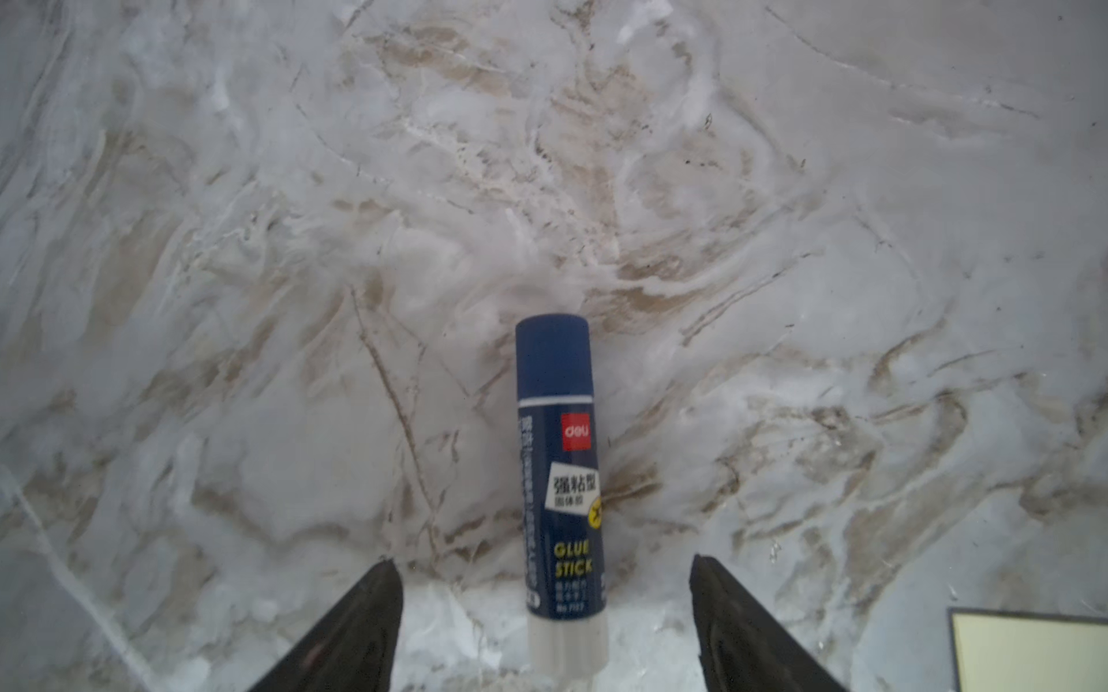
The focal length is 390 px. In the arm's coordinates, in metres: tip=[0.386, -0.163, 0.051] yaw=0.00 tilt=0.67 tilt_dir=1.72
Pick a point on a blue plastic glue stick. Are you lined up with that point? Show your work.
Blue plastic glue stick: pixel (567, 618)
Spot straight below the gripper: (550, 567)
Error right in the image ≈ 0.005 m
Error up in the image ≈ -0.013 m
Image right, in the arm's axes = (cos(yaw), sin(yaw)) = (cos(0.00), sin(0.00)) = (1.000, 0.000)
Image up, in the arm's axes = (-sin(yaw), cos(yaw)) = (0.000, 1.000)
Move = error right × image right + error up × image up = 0.005 × (1.000, 0.000) + (-0.013) × (0.000, 1.000) = (0.005, -0.013) m
Target = tip + move = (0.386, -0.163) + (0.005, -0.013) = (0.391, -0.176) m
Distance to move = √(0.005² + (-0.013)²) = 0.014 m
Lined up (within 0.02 m)? 0.014 < 0.02, so yes
